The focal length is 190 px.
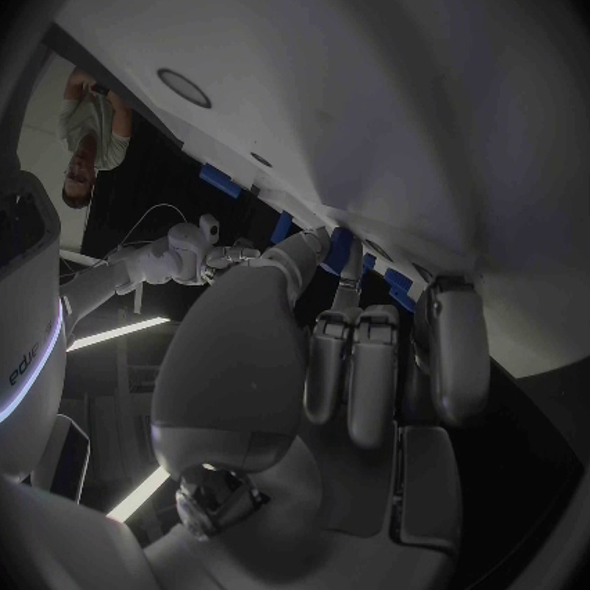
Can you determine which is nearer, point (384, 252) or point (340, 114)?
point (340, 114)

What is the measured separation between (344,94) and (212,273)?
37.1cm

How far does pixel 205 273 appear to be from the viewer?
354mm

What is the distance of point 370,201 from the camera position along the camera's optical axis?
0.177 ft

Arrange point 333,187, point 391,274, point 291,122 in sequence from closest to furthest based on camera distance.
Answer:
point 291,122
point 333,187
point 391,274

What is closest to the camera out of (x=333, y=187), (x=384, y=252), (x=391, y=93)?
(x=391, y=93)

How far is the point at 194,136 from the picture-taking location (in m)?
0.122

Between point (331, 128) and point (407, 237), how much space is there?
4.3 cm

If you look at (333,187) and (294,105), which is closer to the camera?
(294,105)

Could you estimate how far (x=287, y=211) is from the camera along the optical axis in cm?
21.3

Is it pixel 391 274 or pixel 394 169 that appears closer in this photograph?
pixel 394 169

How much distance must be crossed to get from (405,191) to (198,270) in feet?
1.294

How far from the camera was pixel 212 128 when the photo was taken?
7.6cm

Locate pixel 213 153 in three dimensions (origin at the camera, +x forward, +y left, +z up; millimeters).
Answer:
(133, 69, 96)

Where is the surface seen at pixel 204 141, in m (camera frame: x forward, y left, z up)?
(0.129, 0.078, 0.104)

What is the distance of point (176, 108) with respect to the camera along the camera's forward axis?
0.067m

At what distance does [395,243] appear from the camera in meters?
0.073

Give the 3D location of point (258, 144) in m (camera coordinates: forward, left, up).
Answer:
(0.068, 0.015, 0.050)

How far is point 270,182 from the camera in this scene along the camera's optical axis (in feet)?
0.644

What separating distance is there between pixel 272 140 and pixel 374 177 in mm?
37

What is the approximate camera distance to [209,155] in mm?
132
